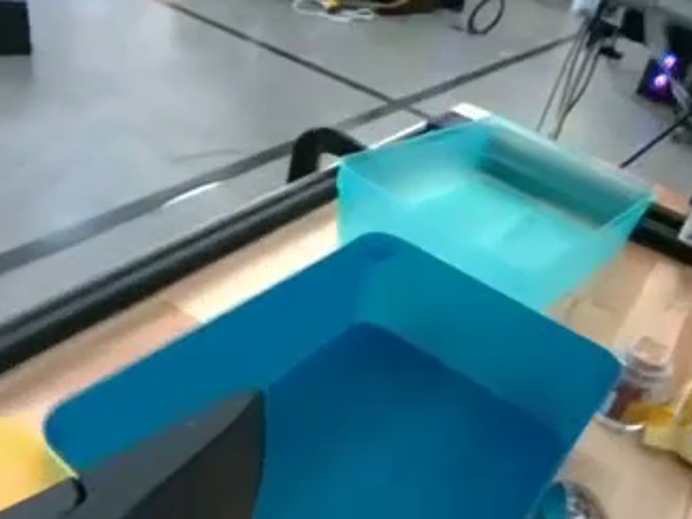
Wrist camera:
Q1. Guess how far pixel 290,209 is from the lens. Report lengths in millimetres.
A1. About 588 millimetres

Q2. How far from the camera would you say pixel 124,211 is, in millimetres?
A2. About 2277 millimetres

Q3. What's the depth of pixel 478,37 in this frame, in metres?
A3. About 4.94 metres

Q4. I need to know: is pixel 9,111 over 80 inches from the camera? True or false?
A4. True

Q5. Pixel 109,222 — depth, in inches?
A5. About 87 inches

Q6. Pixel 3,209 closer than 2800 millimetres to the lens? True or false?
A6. True

